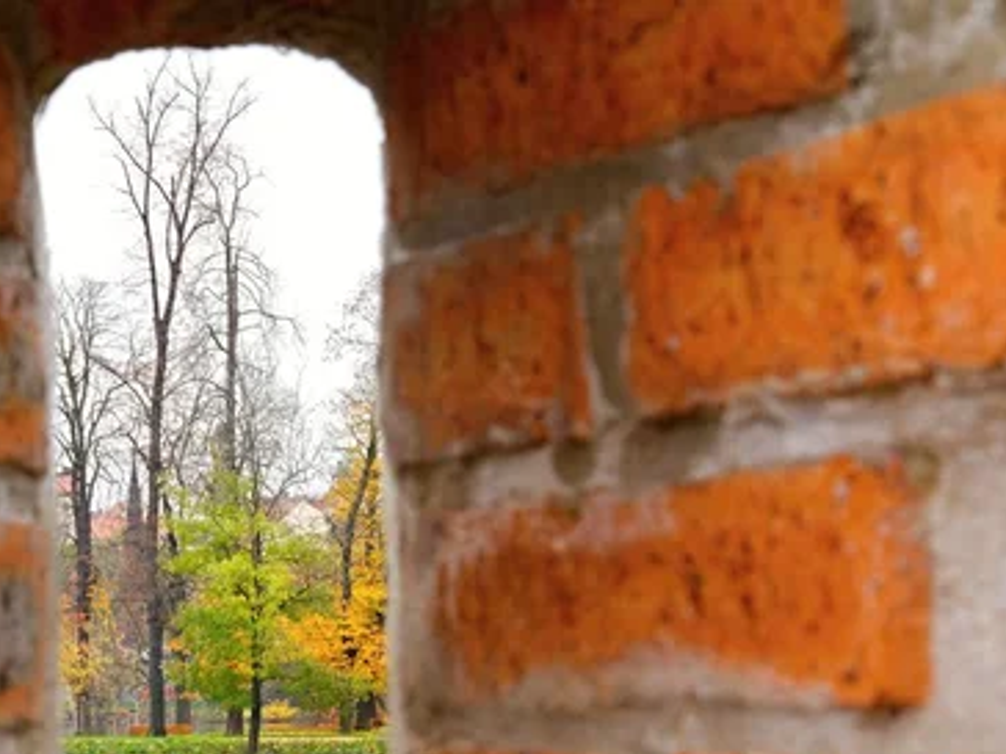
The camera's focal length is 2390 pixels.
Operator: How far into the scene is the weathered brick seen at (686, 592), counting from the camera?
Robot: 110.7 centimeters
